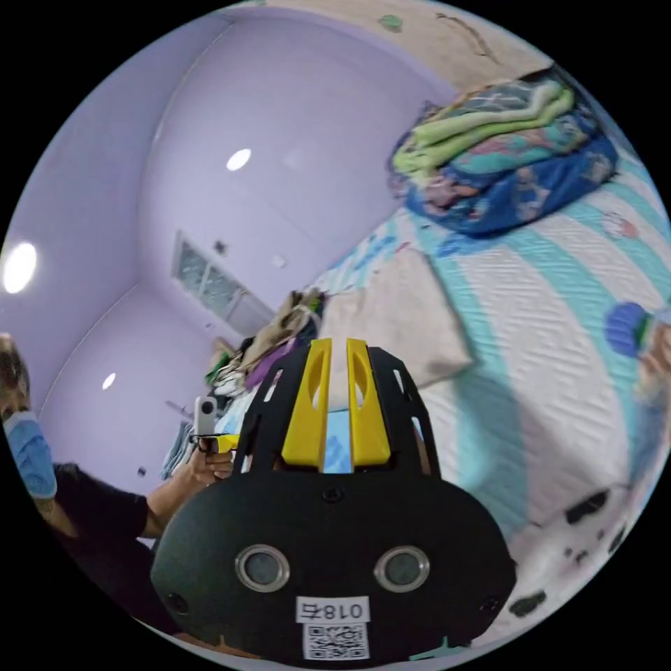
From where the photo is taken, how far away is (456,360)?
0.190 meters

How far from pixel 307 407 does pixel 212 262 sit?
7.173 ft

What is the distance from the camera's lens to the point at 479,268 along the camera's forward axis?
0.824ft

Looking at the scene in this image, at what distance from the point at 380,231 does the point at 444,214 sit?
2.572 ft

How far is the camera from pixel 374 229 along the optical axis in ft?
3.731

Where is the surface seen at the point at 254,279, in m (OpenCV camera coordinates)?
(-0.751, -0.596, 1.716)

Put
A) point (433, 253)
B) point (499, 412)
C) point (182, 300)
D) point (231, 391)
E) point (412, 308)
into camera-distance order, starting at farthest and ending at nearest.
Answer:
point (182, 300), point (231, 391), point (433, 253), point (412, 308), point (499, 412)

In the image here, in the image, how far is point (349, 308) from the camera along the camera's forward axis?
0.506 meters

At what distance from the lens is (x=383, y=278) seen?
1.538 feet

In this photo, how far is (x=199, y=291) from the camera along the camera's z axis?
2.066 metres

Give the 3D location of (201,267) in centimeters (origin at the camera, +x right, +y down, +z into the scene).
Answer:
(-144.2, -82.4, 176.7)

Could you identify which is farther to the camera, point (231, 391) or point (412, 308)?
point (231, 391)

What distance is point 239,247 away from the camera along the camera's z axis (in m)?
1.486

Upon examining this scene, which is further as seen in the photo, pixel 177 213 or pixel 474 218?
pixel 177 213

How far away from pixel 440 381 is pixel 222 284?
7.370ft

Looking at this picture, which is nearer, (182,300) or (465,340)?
(465,340)

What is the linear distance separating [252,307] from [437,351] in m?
2.094

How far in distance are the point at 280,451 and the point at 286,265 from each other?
1.654m

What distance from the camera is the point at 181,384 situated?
2338 mm

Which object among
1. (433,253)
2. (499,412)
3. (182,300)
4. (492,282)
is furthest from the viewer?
(182,300)

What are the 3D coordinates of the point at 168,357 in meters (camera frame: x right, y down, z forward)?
(-2.454, 0.205, 2.314)

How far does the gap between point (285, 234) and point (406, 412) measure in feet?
5.102

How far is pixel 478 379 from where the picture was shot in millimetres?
171
